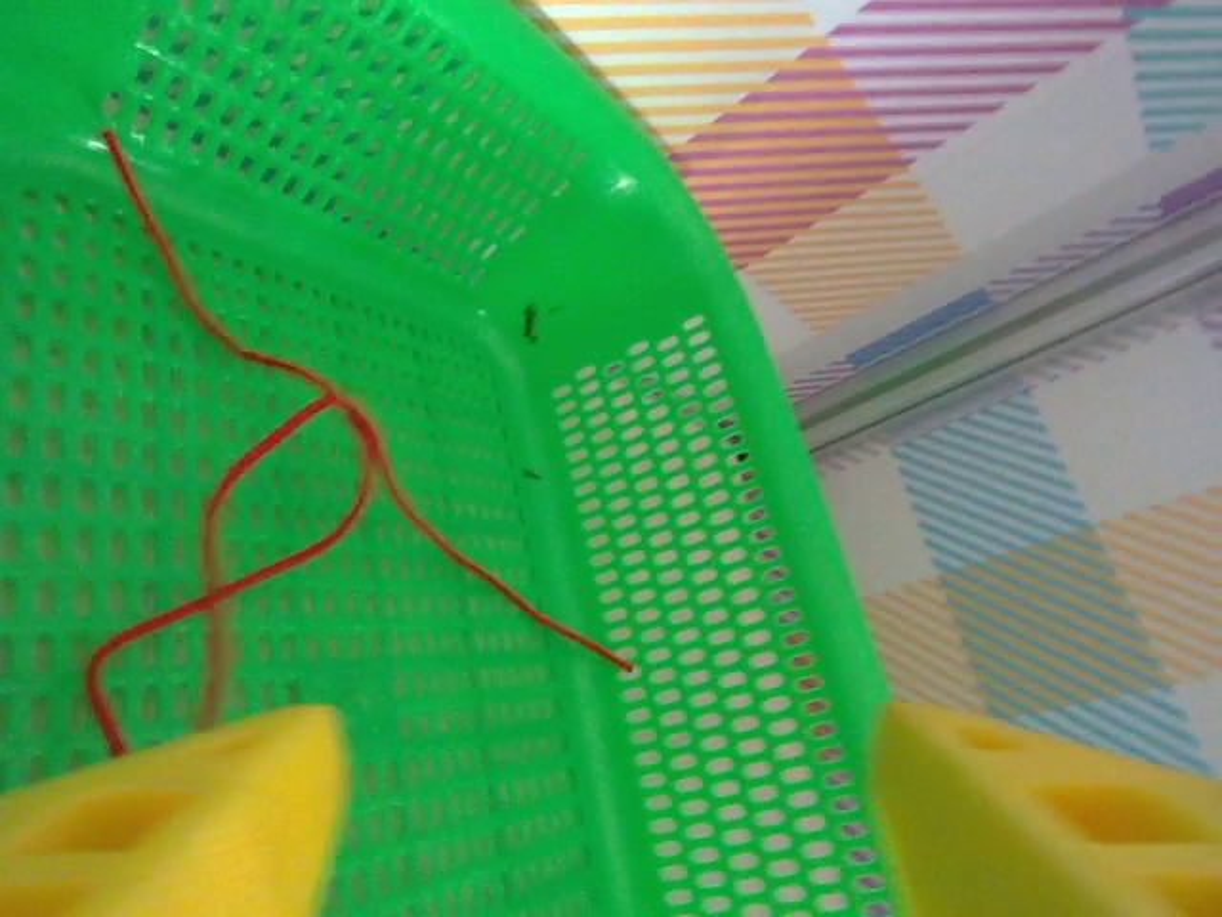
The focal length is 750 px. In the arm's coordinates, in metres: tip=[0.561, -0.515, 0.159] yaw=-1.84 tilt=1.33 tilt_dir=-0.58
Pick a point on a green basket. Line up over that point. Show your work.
Green basket: pixel (396, 190)
Spot straight below the gripper: (141, 886)
Error right in the picture ~ -0.014 m, ignoring height (the point only appears right of the landing spot because of the viewpoint)
Error up in the picture ~ 0.202 m
Picture right, in the arm's axes = (cos(yaw), sin(yaw)) = (cos(-1.84), sin(-1.84)) = (-0.266, -0.964)
Picture up, in the arm's axes = (-sin(yaw), cos(yaw)) = (0.964, -0.266)
Move = error right * picture right + error up * picture up = -0.014 * (-0.266, -0.964) + 0.202 * (0.964, -0.266) = (0.198, -0.040) m
Target = tip + move = (0.561, -0.515) + (0.198, -0.040) = (0.759, -0.555) m
Length of the move = sqrt(0.198**2 + (-0.040)**2) = 0.202 m
Lined up already (within 0.02 m)? 0.202 >= 0.02, so no
